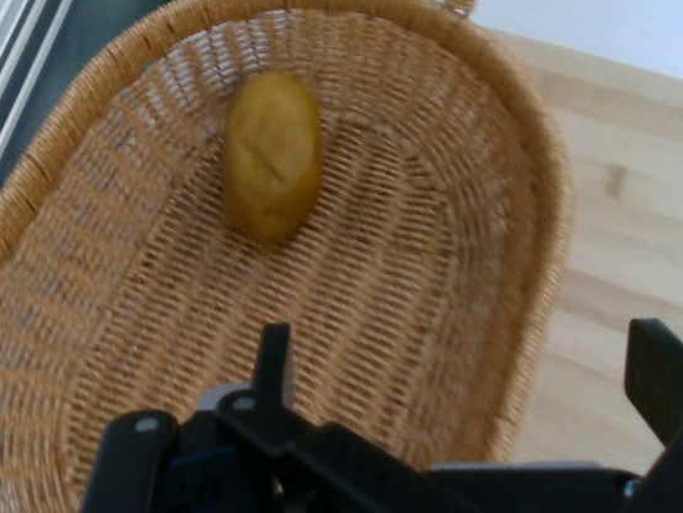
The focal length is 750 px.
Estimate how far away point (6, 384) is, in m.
0.375
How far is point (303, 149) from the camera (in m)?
0.383
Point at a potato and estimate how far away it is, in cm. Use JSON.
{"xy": [272, 143], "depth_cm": 38.2}
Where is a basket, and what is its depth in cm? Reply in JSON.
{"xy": [101, 296], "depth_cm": 41.0}
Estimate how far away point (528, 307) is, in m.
0.321
